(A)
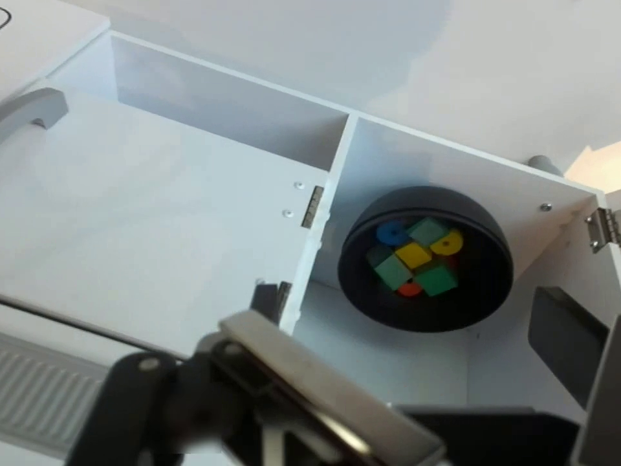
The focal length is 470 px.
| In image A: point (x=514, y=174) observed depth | 46 cm |
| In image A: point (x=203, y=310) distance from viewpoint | 28 cm |
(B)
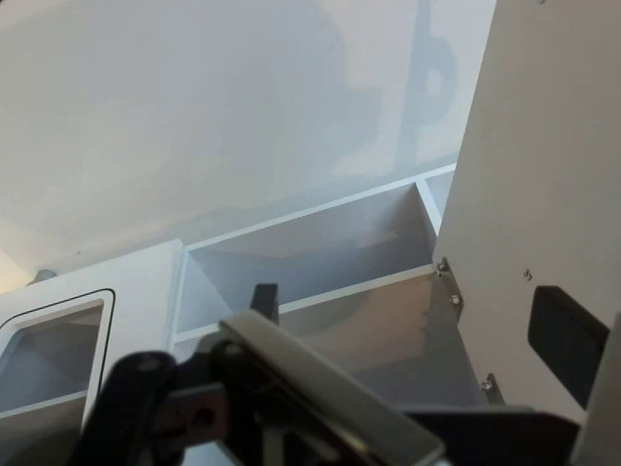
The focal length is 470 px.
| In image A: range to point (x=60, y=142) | 34 cm |
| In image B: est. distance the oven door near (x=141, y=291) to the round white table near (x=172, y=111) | 18 cm |
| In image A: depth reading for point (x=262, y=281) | 30 cm |
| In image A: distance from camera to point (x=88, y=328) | 27 cm |
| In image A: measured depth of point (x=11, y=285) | 27 cm |
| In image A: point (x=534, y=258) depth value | 52 cm |
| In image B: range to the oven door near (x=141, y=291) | 45 cm |
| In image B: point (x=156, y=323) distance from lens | 42 cm |
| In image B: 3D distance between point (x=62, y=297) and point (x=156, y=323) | 15 cm |
